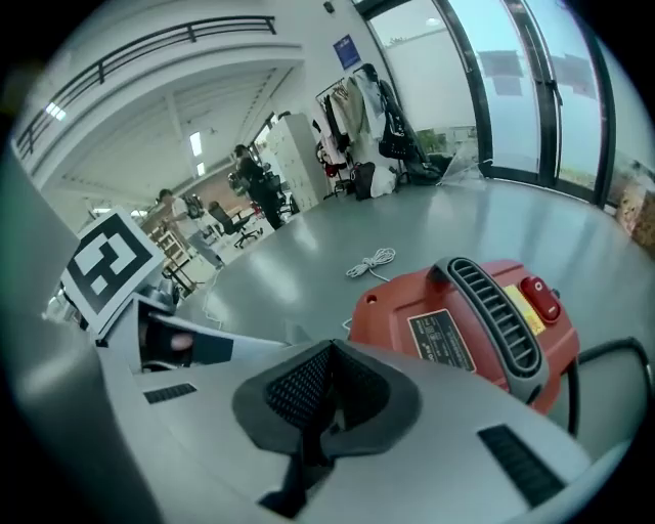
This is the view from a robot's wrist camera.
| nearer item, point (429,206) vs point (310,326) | Point (310,326). |
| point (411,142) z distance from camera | 1.34 m. |
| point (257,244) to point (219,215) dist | 2.04 m. |
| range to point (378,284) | 0.72 m. |
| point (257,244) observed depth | 1.85 m. |
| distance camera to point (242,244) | 3.21 m. |
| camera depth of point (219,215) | 2.89 m. |
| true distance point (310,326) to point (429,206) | 1.30 m. |
